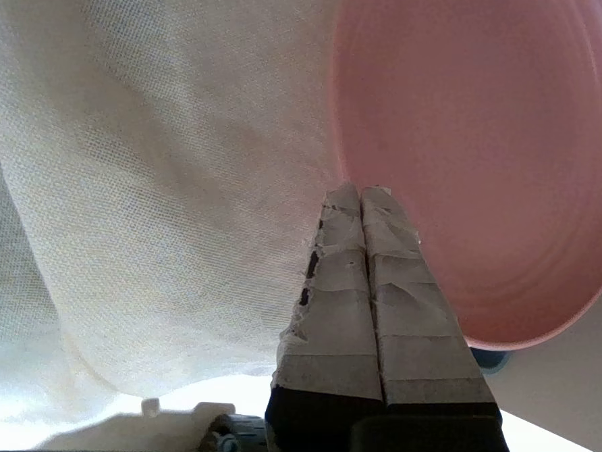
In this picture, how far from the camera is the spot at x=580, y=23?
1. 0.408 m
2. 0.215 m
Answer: 2
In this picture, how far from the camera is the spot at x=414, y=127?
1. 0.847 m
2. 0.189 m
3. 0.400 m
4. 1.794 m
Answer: 2
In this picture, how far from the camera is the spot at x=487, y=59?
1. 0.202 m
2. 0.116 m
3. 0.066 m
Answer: 1
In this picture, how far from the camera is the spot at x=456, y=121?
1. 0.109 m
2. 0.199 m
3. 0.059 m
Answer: 2
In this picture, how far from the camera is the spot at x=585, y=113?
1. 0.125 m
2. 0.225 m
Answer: 2
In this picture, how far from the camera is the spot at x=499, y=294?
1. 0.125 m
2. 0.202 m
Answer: 2
